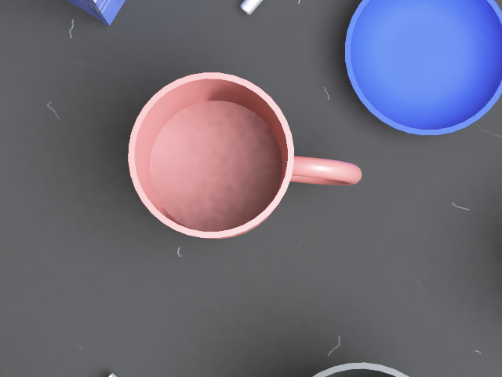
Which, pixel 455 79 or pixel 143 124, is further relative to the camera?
pixel 455 79

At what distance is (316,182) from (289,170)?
0.07 metres

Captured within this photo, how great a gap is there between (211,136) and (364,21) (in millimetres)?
105

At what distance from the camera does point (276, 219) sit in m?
0.72

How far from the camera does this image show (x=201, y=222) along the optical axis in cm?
71.4

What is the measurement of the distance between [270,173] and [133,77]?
9.4 cm

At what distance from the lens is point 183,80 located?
0.62m

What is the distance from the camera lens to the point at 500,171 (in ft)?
2.36

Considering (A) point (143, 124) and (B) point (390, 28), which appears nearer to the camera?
(A) point (143, 124)

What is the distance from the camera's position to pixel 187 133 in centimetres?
71.6

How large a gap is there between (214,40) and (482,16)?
0.15 m

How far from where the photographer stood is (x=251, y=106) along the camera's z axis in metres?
0.69

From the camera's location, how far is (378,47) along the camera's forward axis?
71.8cm

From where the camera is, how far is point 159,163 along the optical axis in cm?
71.6

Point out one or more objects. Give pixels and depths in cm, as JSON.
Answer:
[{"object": "mug", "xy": [219, 156], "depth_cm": 71.6}]

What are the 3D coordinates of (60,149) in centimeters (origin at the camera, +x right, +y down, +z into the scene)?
(-10.6, -2.2, 72.0)

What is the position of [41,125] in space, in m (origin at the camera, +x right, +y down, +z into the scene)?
(-0.117, -0.035, 0.721)

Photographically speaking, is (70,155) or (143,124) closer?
(143,124)
